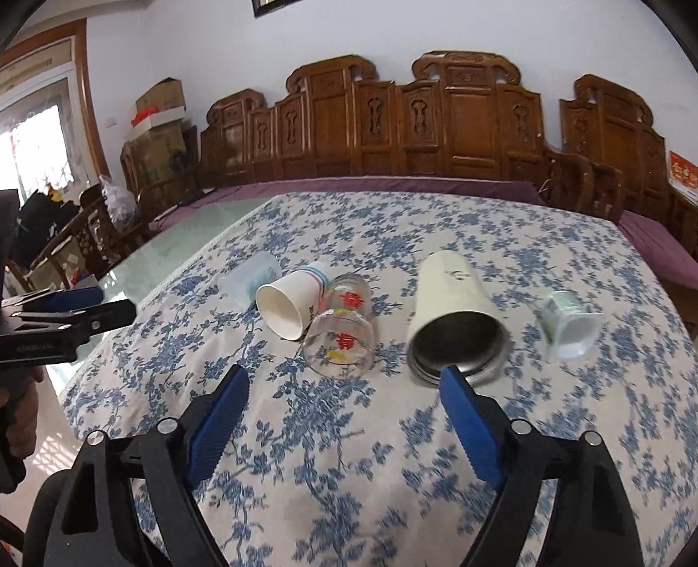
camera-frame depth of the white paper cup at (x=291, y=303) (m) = 0.294
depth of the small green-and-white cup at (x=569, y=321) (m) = 0.208
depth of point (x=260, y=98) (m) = 1.371
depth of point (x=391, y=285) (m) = 0.375
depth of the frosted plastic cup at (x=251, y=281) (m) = 0.376
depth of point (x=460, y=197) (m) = 0.629
